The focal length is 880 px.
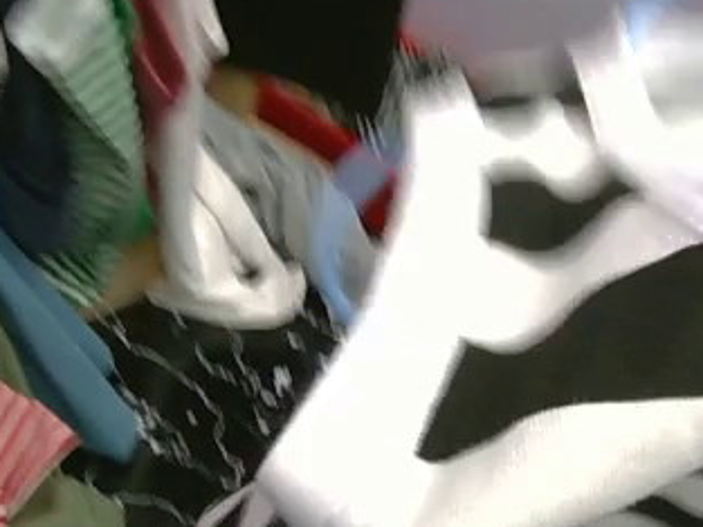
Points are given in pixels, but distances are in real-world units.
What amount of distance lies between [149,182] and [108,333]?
0.390ft

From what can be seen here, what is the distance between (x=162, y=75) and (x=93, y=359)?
0.595ft

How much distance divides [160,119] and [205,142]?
0.702 ft

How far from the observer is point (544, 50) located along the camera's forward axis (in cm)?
99.4

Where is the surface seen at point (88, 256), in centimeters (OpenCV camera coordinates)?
(-17.1, -0.3, 58.1)

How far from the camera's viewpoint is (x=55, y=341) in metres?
0.52

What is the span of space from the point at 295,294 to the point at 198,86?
0.20 metres

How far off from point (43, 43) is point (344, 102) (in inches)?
14.20

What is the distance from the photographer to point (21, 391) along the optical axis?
1.580ft

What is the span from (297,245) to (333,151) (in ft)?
0.48

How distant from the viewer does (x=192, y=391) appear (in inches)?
24.04

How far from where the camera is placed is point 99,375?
1.781ft

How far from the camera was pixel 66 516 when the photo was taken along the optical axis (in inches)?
16.40

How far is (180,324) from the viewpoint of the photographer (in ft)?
2.19

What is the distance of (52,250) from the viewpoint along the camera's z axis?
53.5 centimetres

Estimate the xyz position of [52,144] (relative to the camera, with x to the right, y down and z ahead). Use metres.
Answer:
(-0.158, -0.062, 0.478)

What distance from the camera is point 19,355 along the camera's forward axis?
501 millimetres

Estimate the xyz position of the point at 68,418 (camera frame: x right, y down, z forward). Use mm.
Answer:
(-168, 93, 520)
